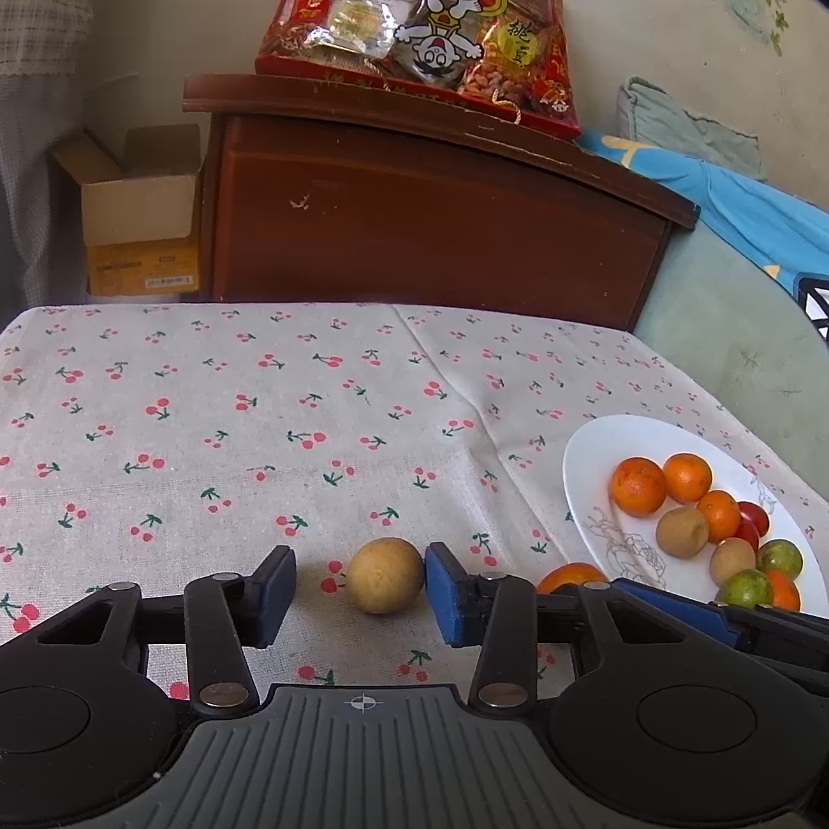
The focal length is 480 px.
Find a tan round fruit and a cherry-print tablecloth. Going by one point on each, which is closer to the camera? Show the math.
Tan round fruit: at (384, 576), depth: about 15.1 cm
Cherry-print tablecloth: at (236, 434), depth: about 22.0 cm
Depths: 15.1 < 22.0
Answer: tan round fruit
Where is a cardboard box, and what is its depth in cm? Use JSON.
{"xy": [141, 216], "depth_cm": 39.7}
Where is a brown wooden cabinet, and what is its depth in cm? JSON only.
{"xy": [428, 216], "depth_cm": 34.6}
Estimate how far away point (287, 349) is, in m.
0.287
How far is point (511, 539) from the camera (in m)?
0.199
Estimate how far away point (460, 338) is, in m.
0.342
